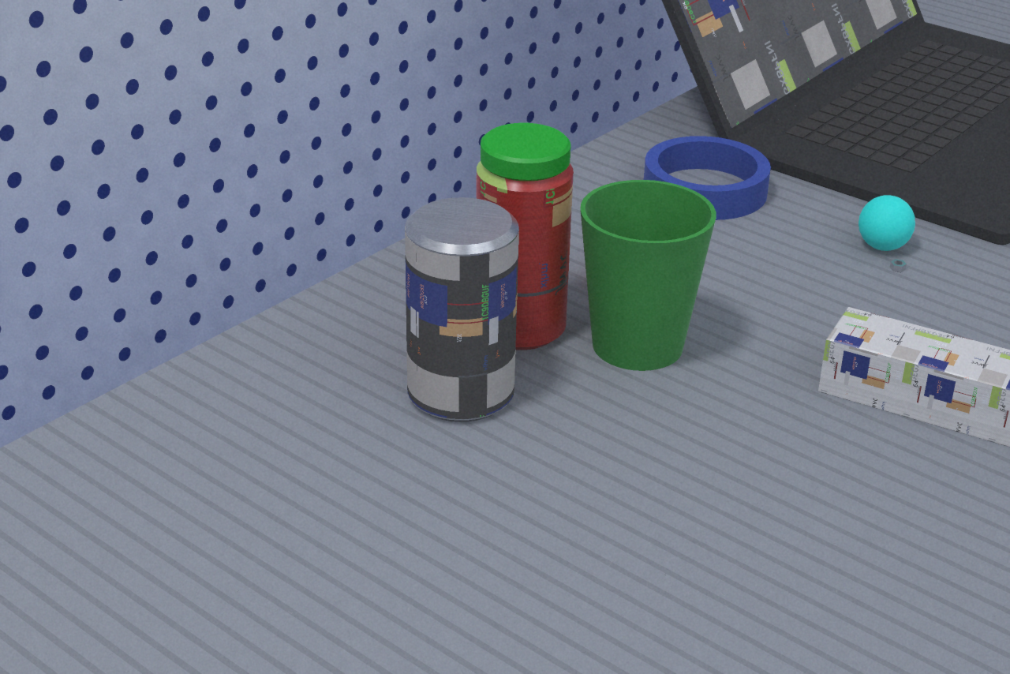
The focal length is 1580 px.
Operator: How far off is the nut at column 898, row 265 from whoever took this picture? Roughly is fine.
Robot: The depth is 1118 millimetres.
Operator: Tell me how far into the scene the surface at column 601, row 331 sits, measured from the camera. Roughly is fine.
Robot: 1003 millimetres.
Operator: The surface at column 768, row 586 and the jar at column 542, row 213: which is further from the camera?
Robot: I'd go with the jar at column 542, row 213.
